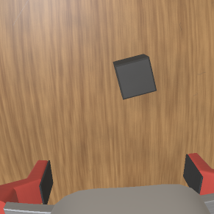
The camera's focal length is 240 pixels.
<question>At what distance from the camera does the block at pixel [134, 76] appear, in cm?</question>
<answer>Roughly 20.5 cm.</answer>
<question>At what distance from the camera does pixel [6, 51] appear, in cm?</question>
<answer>Roughly 22.6 cm.</answer>
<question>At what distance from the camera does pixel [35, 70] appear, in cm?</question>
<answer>Roughly 23.3 cm.</answer>
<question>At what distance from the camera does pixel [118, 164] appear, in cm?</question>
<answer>Roughly 26.7 cm.</answer>
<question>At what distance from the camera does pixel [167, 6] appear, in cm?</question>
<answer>Roughly 21.6 cm.</answer>
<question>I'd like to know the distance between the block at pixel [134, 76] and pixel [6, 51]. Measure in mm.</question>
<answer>Somewhere around 133 mm.</answer>
